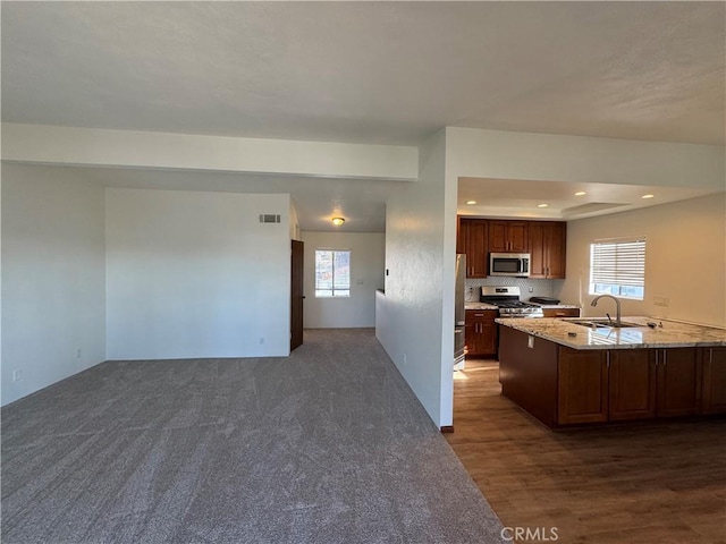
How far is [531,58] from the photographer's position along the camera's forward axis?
189 centimetres

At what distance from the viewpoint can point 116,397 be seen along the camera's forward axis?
362 cm

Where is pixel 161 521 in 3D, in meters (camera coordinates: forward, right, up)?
(1.88, -1.17, -1.46)

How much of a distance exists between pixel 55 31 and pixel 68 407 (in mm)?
3437

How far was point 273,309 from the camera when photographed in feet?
17.3

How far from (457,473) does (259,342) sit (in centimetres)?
377

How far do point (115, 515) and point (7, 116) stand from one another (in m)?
3.42

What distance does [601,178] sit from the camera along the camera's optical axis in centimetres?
313

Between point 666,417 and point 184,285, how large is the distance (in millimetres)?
6202

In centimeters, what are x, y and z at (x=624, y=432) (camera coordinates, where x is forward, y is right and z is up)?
(299, 243, -149)

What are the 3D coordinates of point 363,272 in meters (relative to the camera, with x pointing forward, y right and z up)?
(8.02, 0.01, -0.01)

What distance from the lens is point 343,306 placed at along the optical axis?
26.2 feet

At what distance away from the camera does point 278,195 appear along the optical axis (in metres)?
5.21

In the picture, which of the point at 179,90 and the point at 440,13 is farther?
the point at 179,90

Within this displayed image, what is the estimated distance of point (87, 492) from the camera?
2.12 metres

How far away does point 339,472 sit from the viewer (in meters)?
2.35

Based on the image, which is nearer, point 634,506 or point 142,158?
point 634,506

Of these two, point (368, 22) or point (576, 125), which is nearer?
point (368, 22)

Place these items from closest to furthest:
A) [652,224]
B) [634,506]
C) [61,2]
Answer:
[61,2] < [634,506] < [652,224]

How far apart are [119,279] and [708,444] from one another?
23.5 ft

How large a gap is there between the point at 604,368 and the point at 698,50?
246 cm

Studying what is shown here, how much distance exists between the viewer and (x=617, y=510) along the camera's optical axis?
2.00m

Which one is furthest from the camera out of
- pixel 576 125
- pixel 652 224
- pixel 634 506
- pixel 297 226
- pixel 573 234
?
pixel 297 226
